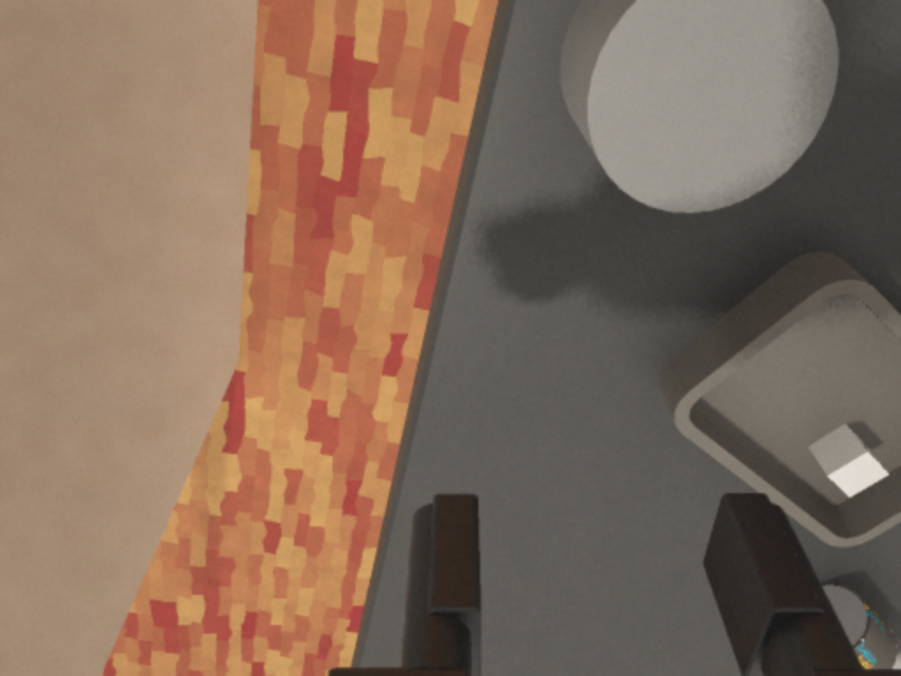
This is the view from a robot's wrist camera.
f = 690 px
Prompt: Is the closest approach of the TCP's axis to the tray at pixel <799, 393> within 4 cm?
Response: No.

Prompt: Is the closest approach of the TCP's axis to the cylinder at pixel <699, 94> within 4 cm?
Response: No.

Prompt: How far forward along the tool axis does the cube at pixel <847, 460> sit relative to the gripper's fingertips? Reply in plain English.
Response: The forward offset of the cube at pixel <847, 460> from the gripper's fingertips along the approach axis is 8.5 cm.

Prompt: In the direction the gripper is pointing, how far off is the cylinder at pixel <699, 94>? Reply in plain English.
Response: The remaining forward travel before the fingers are even with the cylinder at pixel <699, 94> is 6.2 cm.

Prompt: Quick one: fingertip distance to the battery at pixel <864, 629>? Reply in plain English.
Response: Right now, the battery at pixel <864, 629> is 21.8 cm from the gripper tips.

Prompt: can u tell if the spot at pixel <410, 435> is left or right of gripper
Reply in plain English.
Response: From the hand's current position, the spot at pixel <410, 435> is to the left.

